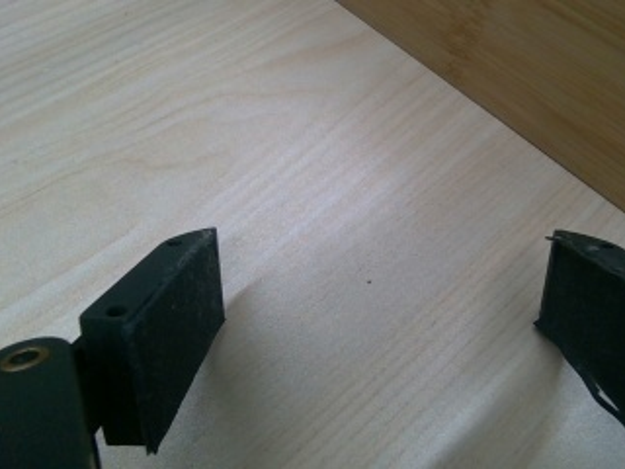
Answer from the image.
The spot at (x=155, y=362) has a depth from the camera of 2.8 inches.
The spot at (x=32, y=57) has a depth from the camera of 7.5 inches.
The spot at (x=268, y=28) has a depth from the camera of 7.7 inches.
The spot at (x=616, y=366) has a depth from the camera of 3.0 inches.
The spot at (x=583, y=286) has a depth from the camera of 3.3 inches.
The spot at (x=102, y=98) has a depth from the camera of 7.0 inches.
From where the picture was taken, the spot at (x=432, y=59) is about 6.9 inches away.
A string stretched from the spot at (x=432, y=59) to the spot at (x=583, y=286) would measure 4.9 inches.
